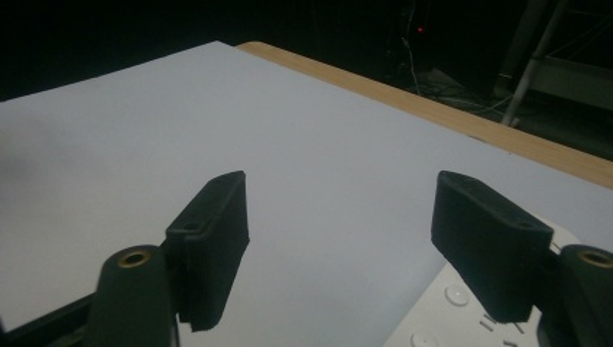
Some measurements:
What is the distance between the camera and the spot at pixel x=158, y=210 (inches)? Leave out the unit.
Answer:
12.0
How far does the spot at pixel x=227, y=242 sit from the spot at pixel x=158, y=210 (inches)? Leave out the unit.
Answer:
10.2
Quick one: depth of the spot at pixel x=311, y=99 (inches)? Leave out the unit.
Answer:
18.8
For this image, determine the depth of the spot at pixel x=52, y=321. [inches] Leave out the unit.
Answer:
2.2
Is the spot at pixel x=227, y=242 more distant from the camera than 5 inches? Yes or no?
Answer:
No.
